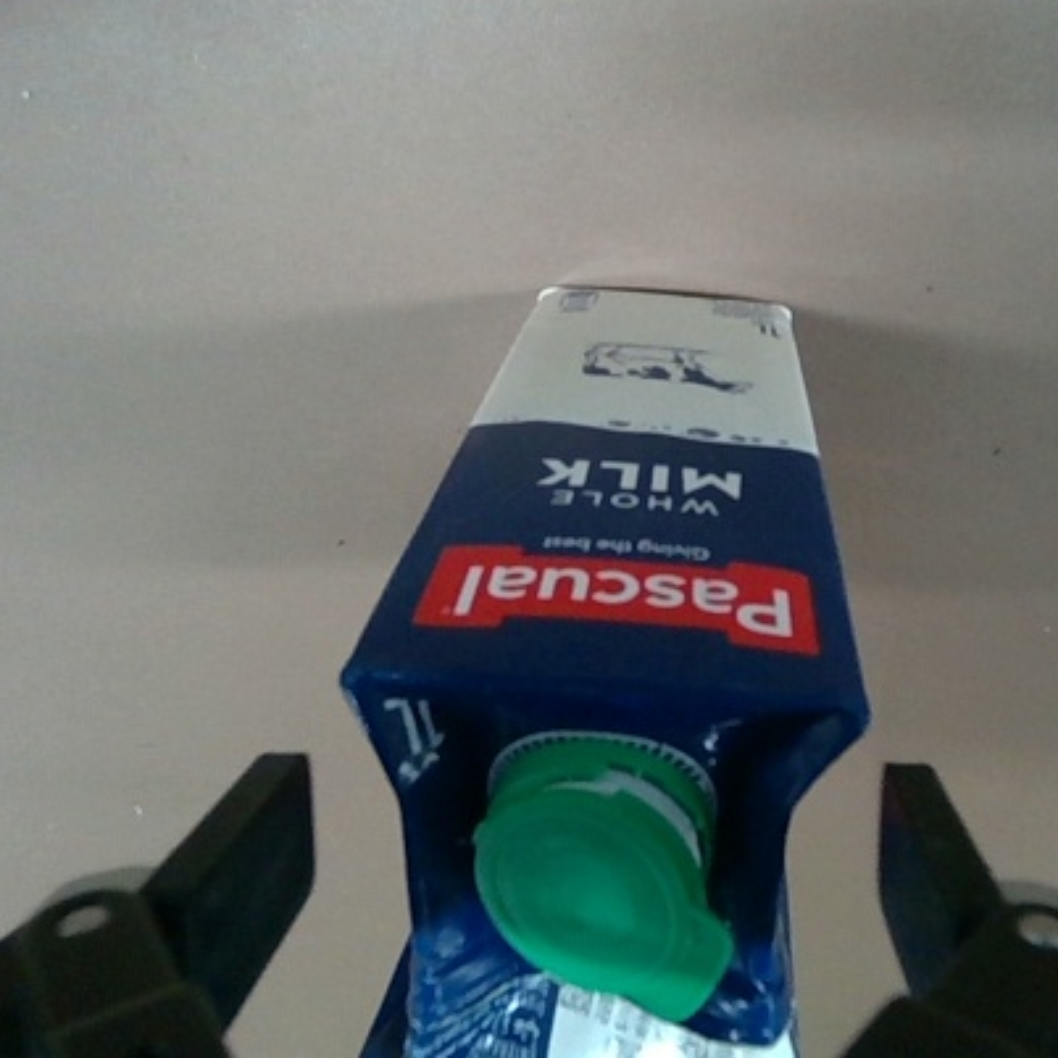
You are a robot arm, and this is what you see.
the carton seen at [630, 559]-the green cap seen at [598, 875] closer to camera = The green cap.
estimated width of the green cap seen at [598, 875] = 3 cm.
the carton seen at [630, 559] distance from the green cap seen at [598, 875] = 5 cm.
